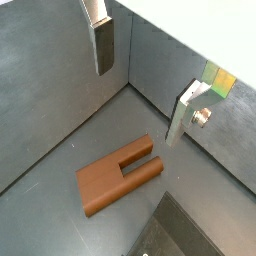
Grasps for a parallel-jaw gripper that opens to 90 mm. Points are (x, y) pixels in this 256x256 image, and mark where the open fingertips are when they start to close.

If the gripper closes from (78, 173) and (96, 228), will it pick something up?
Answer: No

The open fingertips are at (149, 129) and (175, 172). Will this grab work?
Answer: No

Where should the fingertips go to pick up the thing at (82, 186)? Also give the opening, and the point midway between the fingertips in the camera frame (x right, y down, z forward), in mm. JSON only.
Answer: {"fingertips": [[114, 149], [134, 200]], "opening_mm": 87, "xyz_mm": [-3, 62, 296]}

